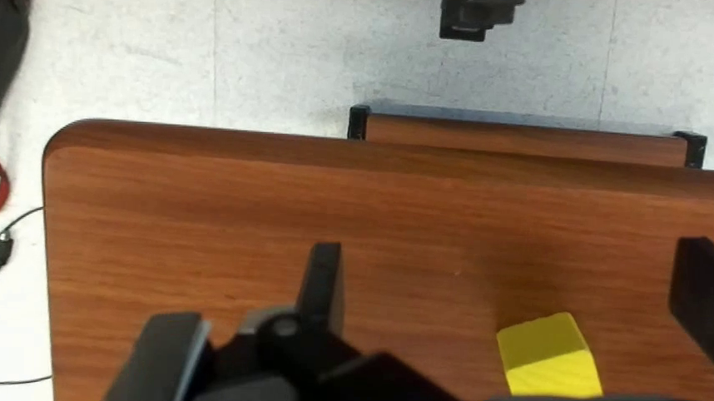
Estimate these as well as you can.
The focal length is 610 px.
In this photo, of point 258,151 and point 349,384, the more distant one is point 258,151.
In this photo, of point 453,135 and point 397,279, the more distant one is point 453,135.
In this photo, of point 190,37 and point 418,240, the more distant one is point 190,37.
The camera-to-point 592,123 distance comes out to 89 centimeters.
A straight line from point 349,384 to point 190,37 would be 97 centimeters long.
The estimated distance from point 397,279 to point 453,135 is 68 centimeters.
